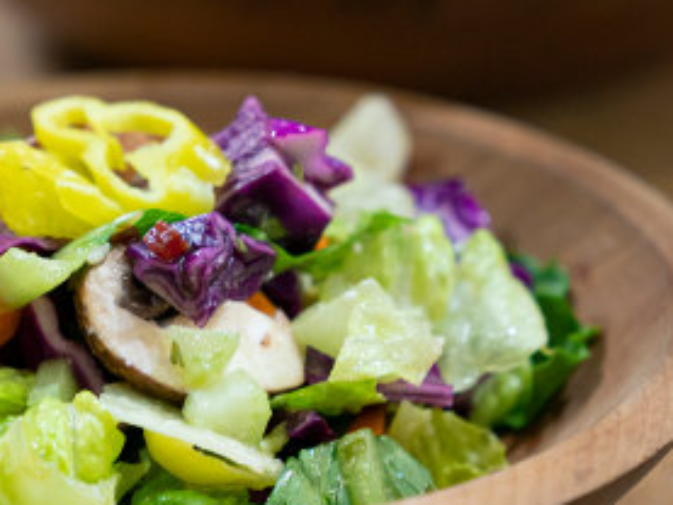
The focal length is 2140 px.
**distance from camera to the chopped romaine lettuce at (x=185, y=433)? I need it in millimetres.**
About 389mm.

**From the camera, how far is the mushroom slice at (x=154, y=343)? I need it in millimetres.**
About 404mm.

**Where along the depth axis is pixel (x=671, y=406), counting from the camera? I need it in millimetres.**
About 384mm.

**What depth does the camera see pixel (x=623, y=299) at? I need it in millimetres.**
About 451mm.

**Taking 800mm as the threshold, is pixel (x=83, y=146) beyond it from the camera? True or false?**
False.

